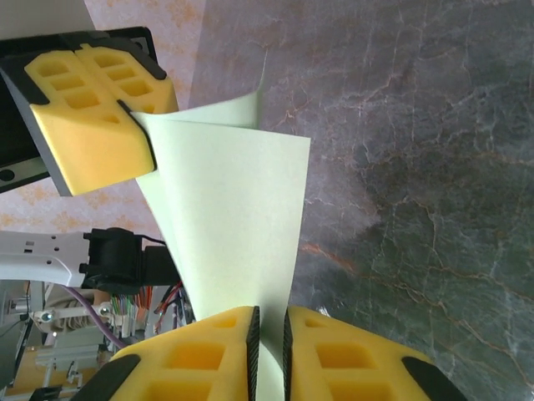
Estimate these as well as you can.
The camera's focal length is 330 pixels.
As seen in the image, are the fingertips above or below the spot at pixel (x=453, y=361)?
Above

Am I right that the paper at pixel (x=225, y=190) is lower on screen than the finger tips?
No

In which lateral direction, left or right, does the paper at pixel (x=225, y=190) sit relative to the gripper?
Left

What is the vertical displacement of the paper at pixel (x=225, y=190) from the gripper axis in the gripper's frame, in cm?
Up by 3.4 cm

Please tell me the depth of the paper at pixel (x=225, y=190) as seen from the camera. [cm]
Around 9.2 cm

